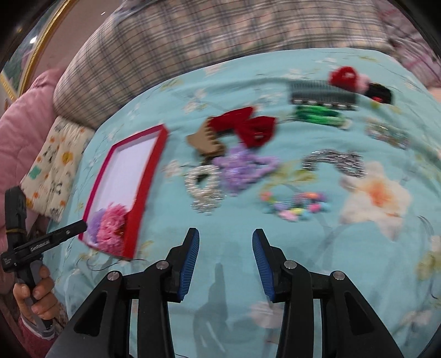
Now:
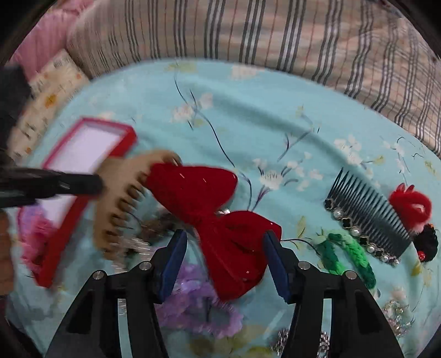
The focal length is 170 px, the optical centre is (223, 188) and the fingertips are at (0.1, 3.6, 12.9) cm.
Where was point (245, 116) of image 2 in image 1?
[229, 89]
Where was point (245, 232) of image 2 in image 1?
[257, 123]
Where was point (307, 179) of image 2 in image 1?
[275, 98]
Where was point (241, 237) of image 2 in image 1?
[253, 125]
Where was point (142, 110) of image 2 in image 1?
[161, 118]
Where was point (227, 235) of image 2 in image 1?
[250, 125]
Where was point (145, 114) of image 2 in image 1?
[165, 119]
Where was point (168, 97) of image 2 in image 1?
[175, 103]
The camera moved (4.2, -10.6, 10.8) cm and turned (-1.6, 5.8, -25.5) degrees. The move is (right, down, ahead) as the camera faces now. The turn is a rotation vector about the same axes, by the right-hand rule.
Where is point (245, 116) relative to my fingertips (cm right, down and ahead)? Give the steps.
Same point in image 1: (229, 89)
Lens distortion: too large to triangulate
Estimated depth ~ 20.4 cm
Right of the camera ~ 2.8 cm
Down from the camera ~ -9.3 cm
Offset = (right, down, depth) - fingertips = (2.8, -9.3, 20.4) - (0.1, 3.6, 12.9) = (2.7, -12.9, 7.5) cm
Would the fingertips close on that exact spot? no
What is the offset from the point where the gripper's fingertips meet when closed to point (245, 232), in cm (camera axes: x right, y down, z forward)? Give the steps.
Same point in image 1: (257, 123)
Lens distortion: too large to triangulate
Estimated depth ~ 11.4 cm
Right of the camera ~ 1.5 cm
Down from the camera ~ 3.1 cm
Offset = (right, down, depth) - fingertips = (1.5, 3.1, 11.4) - (0.1, 3.6, 12.9) = (1.4, -0.5, -1.5) cm
Would the fingertips close on that exact spot? yes
